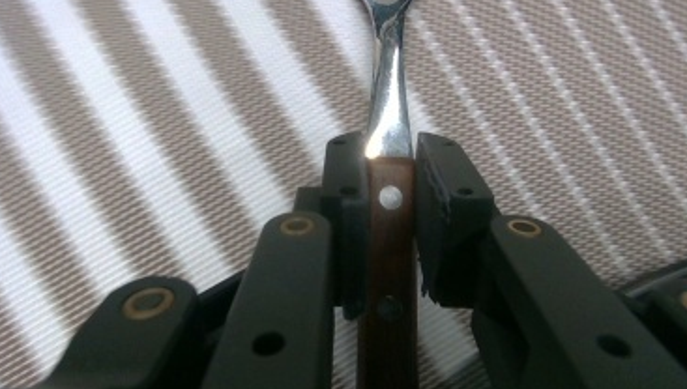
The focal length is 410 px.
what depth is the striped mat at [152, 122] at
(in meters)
0.108 m
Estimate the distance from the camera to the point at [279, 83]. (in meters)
0.110 m
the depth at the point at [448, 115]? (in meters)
0.109 m
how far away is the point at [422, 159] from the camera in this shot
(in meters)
0.094 m
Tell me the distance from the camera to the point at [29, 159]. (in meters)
0.107 m
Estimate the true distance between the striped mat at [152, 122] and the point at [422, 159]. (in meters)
0.070 m
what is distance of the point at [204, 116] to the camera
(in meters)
0.109 m
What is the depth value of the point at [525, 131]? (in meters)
0.109 m
